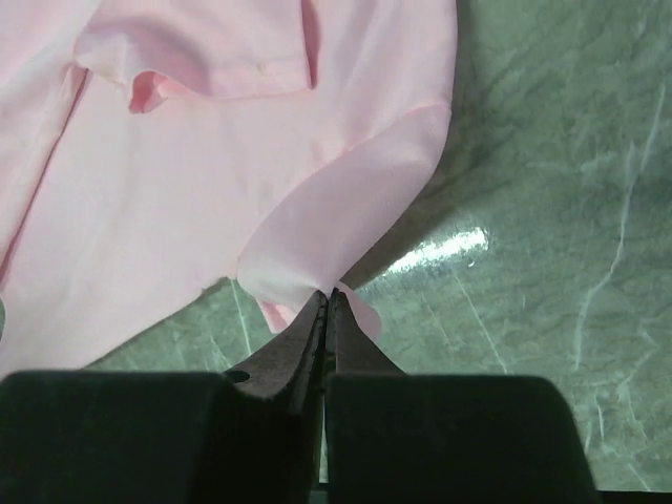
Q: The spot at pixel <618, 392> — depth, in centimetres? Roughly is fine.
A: Its depth is about 20 cm.
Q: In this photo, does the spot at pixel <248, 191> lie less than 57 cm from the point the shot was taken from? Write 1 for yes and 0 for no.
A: 1
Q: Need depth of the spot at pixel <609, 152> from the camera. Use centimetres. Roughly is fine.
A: The depth is 17 cm.
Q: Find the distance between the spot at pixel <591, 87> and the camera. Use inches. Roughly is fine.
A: It's 6 in away.
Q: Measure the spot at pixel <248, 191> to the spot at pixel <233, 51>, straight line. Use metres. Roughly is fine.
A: The distance is about 0.08 m.
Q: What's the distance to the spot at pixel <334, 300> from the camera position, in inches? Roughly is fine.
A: It's 5 in away.
